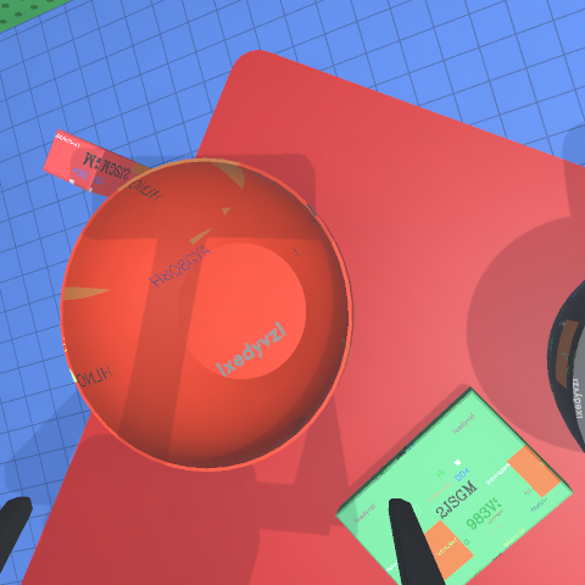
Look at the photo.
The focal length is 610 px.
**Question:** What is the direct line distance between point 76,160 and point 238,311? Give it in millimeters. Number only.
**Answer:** 90

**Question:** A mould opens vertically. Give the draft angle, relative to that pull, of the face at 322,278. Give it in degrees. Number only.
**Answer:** 40

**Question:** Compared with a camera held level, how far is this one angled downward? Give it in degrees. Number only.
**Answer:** 76

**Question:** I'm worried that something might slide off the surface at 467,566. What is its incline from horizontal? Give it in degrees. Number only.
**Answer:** 0

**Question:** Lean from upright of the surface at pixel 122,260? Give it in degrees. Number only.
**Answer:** 28

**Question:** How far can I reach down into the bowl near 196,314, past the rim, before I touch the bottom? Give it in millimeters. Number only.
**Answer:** 47

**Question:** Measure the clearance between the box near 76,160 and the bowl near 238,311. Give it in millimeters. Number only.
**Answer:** 8

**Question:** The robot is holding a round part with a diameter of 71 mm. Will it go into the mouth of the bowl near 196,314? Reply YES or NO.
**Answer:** YES.

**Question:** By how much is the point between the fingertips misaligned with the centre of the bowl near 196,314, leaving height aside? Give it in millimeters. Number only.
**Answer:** 54

